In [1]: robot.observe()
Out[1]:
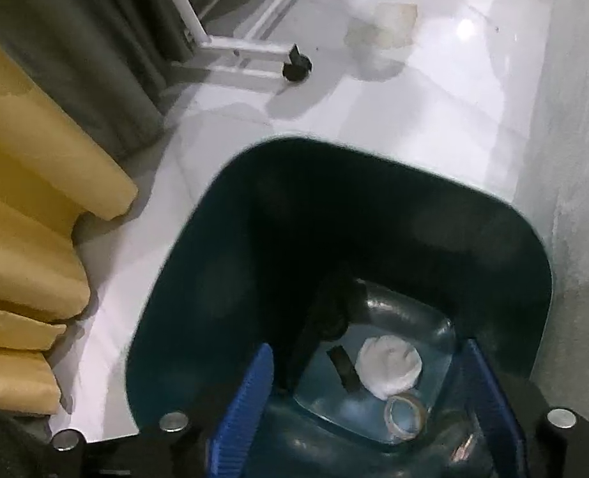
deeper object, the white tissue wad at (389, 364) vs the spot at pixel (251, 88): the spot at pixel (251, 88)
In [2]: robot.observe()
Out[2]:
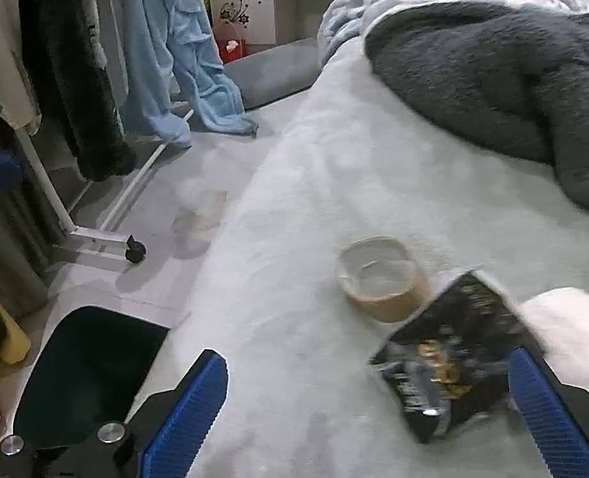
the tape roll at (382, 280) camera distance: 220 mm
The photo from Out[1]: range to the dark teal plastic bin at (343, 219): 324 mm
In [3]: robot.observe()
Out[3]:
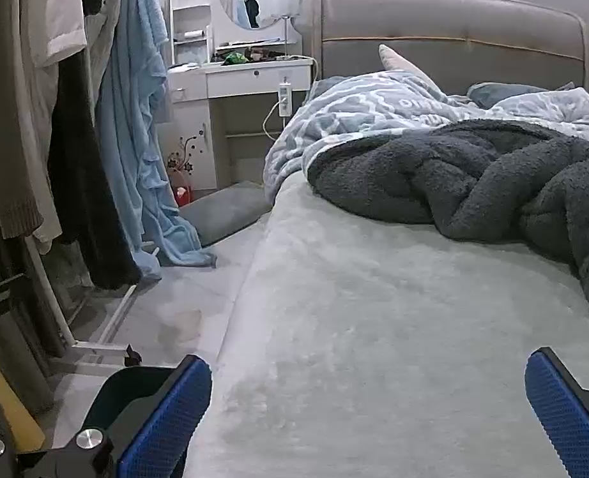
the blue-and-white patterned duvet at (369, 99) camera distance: 1123 mm
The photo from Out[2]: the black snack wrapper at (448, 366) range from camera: 156 mm
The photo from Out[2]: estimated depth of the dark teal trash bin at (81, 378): 457 mm
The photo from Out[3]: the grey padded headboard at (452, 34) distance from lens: 1625 mm
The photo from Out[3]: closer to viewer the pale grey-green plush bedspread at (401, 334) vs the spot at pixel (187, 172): the pale grey-green plush bedspread at (401, 334)
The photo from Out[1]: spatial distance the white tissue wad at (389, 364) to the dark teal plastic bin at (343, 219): 191 mm
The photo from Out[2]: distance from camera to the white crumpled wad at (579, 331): 140 mm
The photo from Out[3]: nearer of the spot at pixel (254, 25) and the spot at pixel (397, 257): the spot at pixel (397, 257)
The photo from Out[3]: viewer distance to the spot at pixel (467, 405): 272 mm
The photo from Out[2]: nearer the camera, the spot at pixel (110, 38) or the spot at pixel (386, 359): the spot at pixel (386, 359)
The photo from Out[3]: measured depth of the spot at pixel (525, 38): 1582 mm
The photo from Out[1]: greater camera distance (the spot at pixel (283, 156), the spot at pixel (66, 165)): the spot at pixel (66, 165)
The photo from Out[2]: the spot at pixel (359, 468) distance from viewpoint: 159 mm
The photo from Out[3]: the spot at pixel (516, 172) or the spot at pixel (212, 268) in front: the spot at pixel (516, 172)
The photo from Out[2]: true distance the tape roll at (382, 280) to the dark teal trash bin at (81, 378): 454 mm
